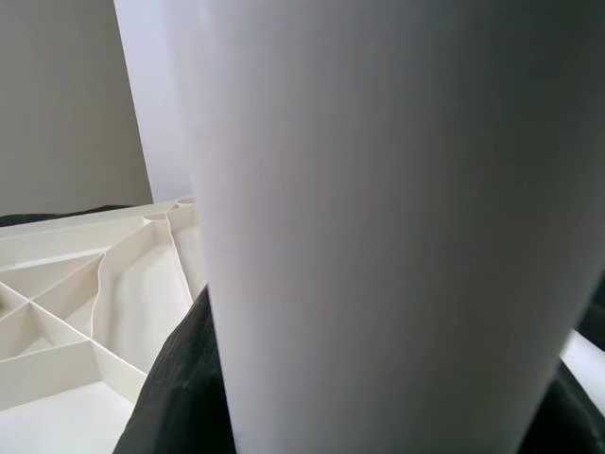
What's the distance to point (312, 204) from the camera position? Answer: Roughly 4.9 centimeters.
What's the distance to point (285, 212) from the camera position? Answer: Roughly 5.1 centimeters.
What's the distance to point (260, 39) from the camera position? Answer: Roughly 4.6 centimeters.
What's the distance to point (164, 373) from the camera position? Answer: Roughly 6.3 centimeters.
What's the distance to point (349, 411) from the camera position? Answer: Roughly 5.9 centimeters.
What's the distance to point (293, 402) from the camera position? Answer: Roughly 6.0 centimeters.
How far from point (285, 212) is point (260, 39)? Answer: Roughly 2.2 centimeters.
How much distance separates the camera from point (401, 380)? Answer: Roughly 5.6 centimeters.
